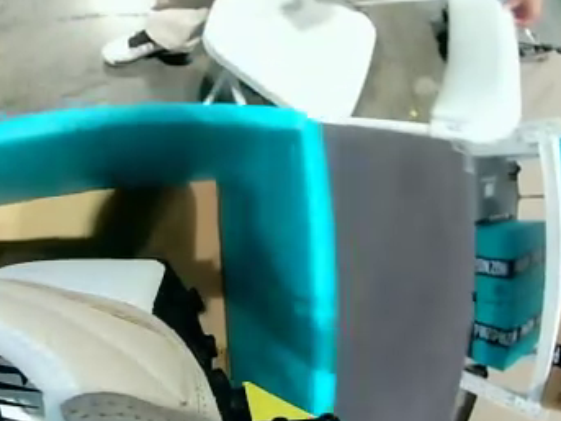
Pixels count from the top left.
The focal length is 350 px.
> What's the additional depth of the surface at 216,23 compared with the surface at 381,189? In cm, please.
33.4 cm
> How far from the surface at 381,189 is the surface at 254,276? In cm, please.
18.7 cm
> Distance of the surface at 254,276 from the lens? In cm, please.
18.9 cm
> How much more depth does the surface at 468,400 have than the surface at 115,89? In cm, please.
66.8 cm
> Report the depth value at the surface at 408,357. In cm, please.
33.5 cm
> So how far is the surface at 216,23 from the surface at 46,49? In cm, please.
60.7 cm
> how far the surface at 468,400 from the surface at 115,89
In cm, please.
226.7 cm
